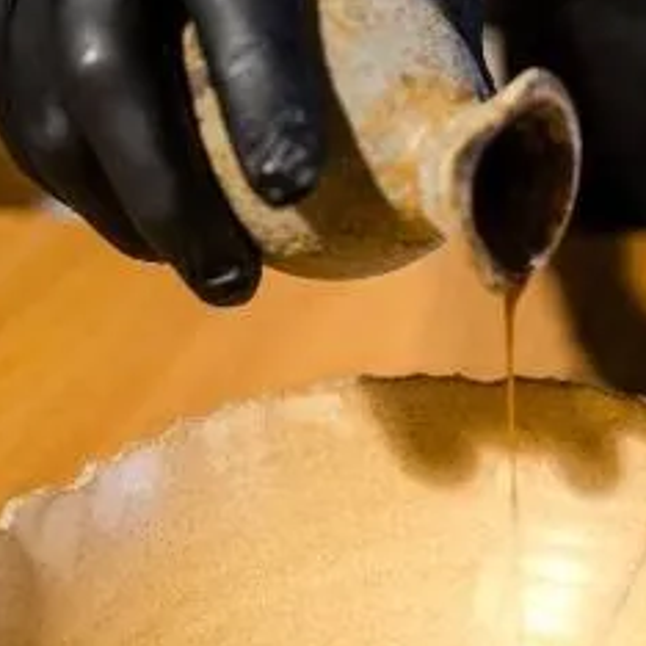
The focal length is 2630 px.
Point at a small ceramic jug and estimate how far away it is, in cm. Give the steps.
Position in the image: (409, 147)
Edge pixels: (189, 78), (575, 194)
Span in the image = √((575 − 189)² + (194 − 78)²) = 403 px
Actual span ≈ 9.4 cm
Distance = focal length × actual span ÷ span in the image = 2630 × 9.4 ÷ 403 = 61.3 cm
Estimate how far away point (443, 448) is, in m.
0.718
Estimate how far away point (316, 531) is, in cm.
71.7
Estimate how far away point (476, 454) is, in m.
0.718
